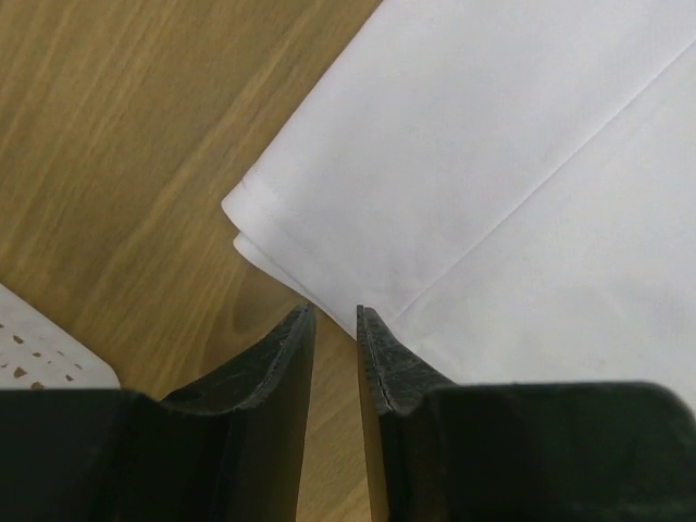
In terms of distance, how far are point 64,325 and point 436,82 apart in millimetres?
189

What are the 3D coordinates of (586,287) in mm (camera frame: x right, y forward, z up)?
(95, 171, -8)

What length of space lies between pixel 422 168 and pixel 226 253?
8.7cm

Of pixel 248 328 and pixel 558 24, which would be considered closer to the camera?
pixel 558 24

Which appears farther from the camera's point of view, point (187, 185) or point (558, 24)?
point (187, 185)

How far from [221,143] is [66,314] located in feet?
0.35

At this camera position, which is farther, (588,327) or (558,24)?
(588,327)

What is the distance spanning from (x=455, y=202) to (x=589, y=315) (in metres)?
0.07

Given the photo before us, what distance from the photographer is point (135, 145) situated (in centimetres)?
16.8

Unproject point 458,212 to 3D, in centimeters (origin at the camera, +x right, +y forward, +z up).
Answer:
(4.2, 16.7, 2.1)

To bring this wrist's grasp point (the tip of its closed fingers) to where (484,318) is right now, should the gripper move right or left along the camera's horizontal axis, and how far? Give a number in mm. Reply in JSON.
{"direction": "right", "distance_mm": 61}

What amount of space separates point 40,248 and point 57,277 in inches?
0.55

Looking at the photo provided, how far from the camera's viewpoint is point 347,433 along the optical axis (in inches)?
7.66

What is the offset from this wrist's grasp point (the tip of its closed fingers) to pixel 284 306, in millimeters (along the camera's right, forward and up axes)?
(-23, 32, 0)

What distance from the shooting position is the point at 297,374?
0.321 feet

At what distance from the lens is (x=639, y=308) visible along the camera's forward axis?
0.562 ft

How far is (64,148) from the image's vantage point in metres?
0.17

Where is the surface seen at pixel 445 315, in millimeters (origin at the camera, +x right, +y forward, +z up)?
(39, 178, -20)

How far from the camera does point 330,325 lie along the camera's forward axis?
183 millimetres

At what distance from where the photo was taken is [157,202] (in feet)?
0.57

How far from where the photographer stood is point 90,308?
0.19 metres

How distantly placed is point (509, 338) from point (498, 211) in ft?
0.18

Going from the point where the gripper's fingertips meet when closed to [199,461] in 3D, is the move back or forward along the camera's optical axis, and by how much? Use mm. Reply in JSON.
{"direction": "back", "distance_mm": 104}

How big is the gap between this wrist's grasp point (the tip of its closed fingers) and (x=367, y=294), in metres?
0.03

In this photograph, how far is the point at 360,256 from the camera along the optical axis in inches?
6.84
